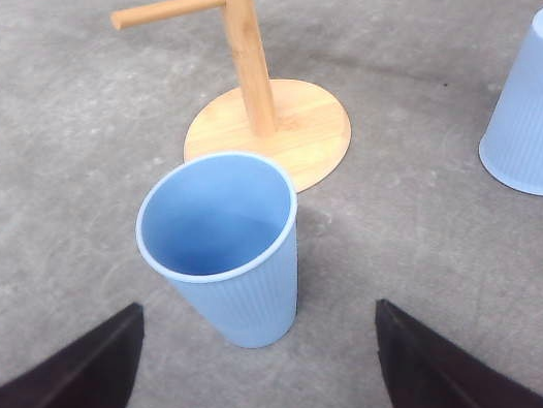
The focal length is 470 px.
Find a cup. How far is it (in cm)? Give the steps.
Pixel: (530, 144)
Opposite edges: (529, 30), (529, 192)
Size in pixels = 192 - 30 = 162 px
Physical size: about 11.1 cm
Depth = focal length * physical size / size in pixels = 470 * 11.1 / 162 = 32.2 cm
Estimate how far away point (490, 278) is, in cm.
29.9
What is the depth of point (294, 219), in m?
0.23
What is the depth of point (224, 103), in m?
0.45
